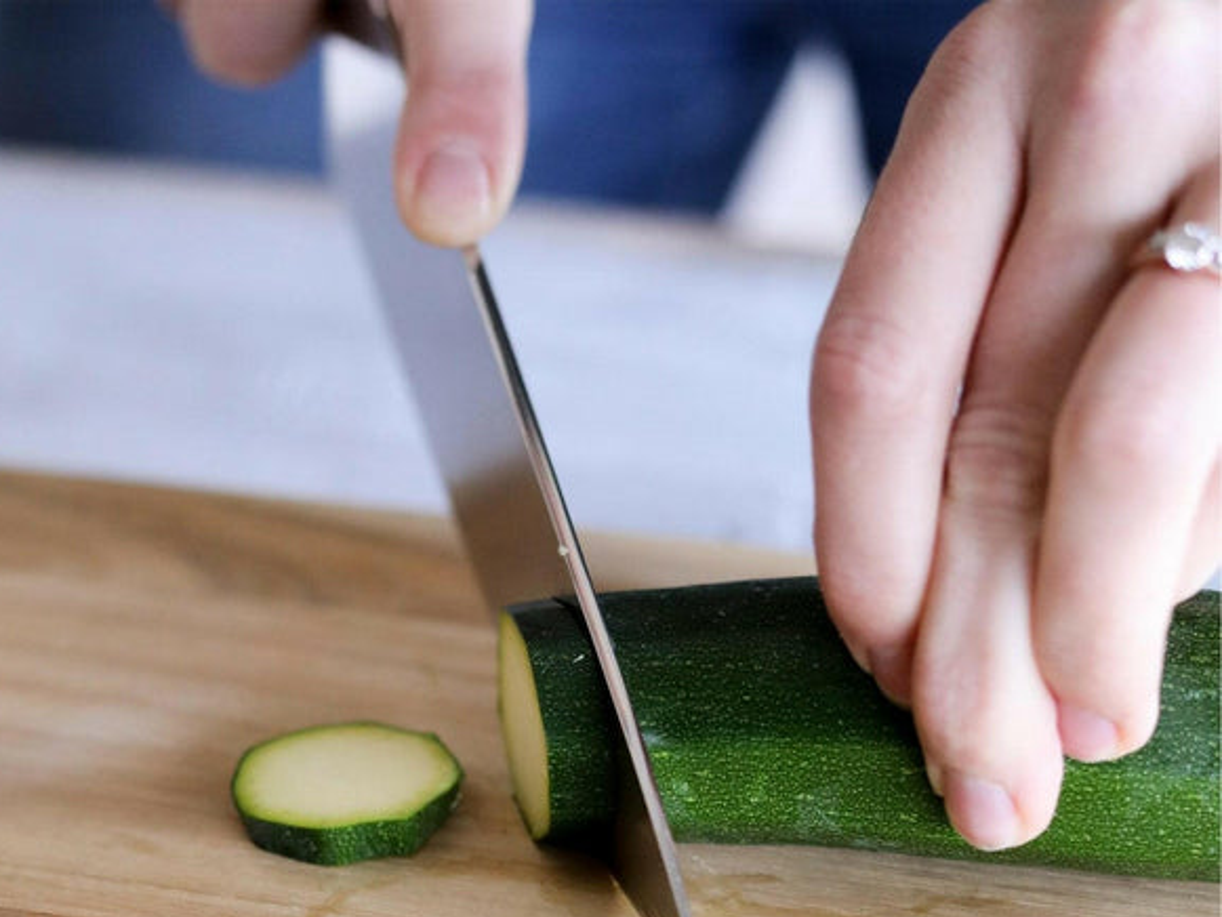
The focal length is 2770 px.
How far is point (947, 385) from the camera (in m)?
0.429
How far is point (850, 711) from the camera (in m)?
0.472
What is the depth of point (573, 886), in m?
0.472
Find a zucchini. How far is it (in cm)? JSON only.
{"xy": [821, 737], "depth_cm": 47.1}
